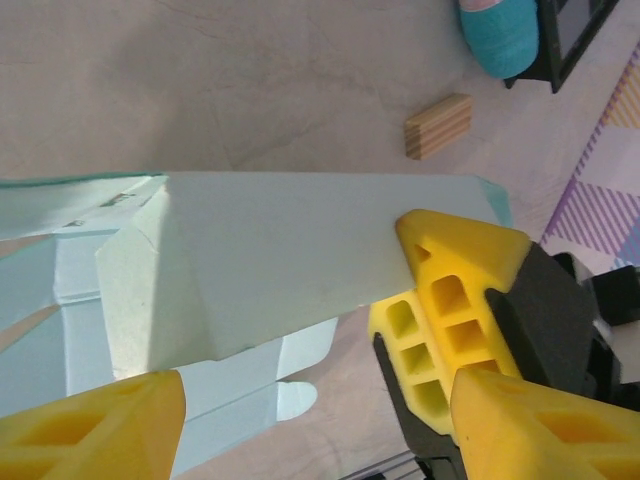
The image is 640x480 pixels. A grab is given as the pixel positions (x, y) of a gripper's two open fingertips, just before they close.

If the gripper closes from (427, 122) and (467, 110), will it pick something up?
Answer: No

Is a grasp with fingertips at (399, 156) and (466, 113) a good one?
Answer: Yes

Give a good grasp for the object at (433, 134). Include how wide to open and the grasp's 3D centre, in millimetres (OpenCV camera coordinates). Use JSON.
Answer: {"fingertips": [[433, 91], [435, 154]], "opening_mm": 51, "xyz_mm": [92, -89, 299]}

